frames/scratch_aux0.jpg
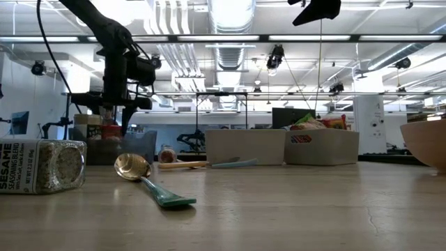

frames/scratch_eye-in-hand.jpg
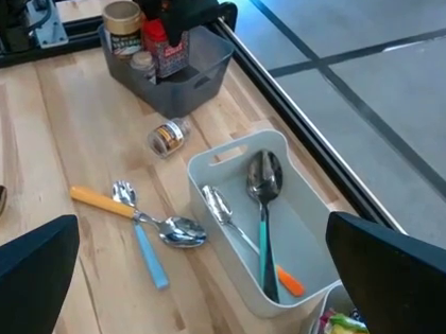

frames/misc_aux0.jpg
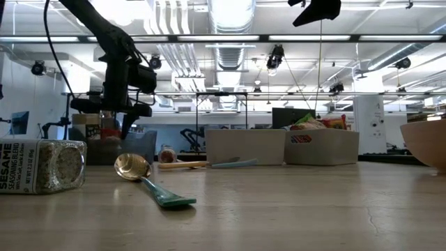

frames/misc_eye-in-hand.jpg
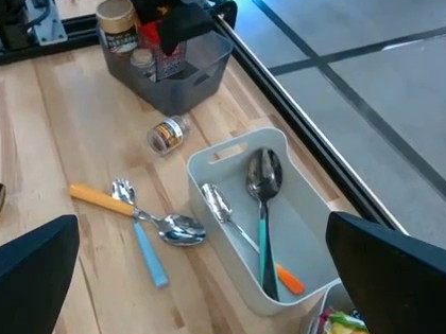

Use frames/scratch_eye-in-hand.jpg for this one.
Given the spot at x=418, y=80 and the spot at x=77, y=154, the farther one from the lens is the spot at x=418, y=80.
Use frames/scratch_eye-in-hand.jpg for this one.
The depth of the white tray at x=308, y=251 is 44.2 centimetres.
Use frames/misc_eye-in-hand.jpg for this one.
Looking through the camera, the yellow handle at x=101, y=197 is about 42.9 centimetres away.
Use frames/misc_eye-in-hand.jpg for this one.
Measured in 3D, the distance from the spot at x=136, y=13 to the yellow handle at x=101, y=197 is 28.7 centimetres.
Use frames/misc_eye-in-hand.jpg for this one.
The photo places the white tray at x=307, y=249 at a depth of 44.2 centimetres.
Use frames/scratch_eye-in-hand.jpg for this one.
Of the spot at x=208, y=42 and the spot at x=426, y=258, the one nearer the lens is the spot at x=426, y=258.
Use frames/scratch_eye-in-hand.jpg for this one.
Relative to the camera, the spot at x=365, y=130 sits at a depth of 181.8 centimetres.
